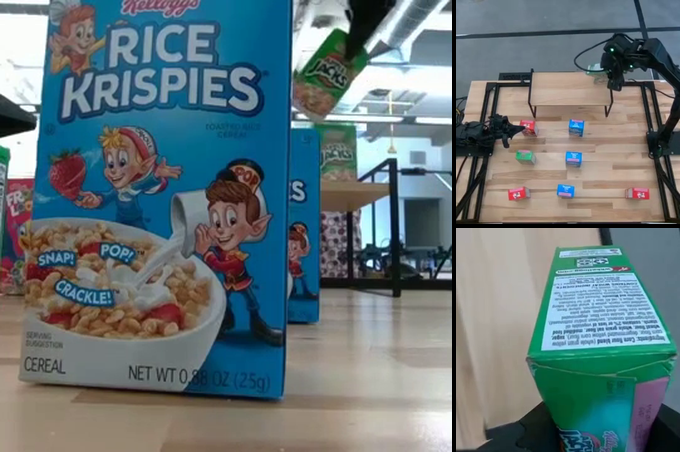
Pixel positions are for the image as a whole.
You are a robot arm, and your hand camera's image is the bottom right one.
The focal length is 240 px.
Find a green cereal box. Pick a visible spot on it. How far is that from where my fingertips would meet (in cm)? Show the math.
Where the fingertips would meet: pixel (597, 402), depth ≈ 10.9 cm
Green cereal box: pixel (597, 331), depth ≈ 6.9 cm
Ahead = object depth − fingertip depth = 6.9 − 10.9 = -4.0 cm
Right of the fingertips ≈ -0.4 cm
Down from the fingertips ≈ -2.7 cm
Distance = √(ahead² + right² + down²) = √((-4.0)² + (-0.4)² + (-2.7)²) = 4.8 cm
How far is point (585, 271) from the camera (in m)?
0.11
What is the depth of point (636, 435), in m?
0.08
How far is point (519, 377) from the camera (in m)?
0.29
